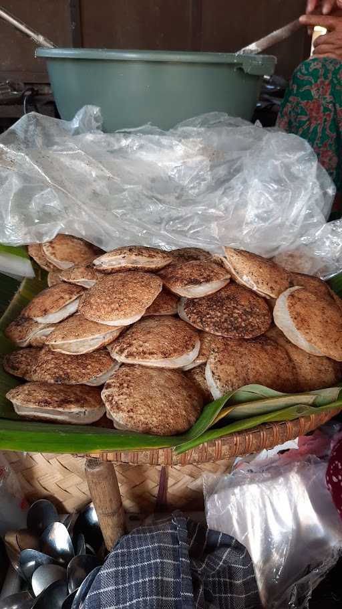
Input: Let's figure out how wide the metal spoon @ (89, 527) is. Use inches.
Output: about 1.5in
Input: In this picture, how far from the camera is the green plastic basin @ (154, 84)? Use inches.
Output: about 37.4in
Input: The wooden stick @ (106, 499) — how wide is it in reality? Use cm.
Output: about 3.4cm
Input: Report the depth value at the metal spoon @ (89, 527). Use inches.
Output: about 35.6in
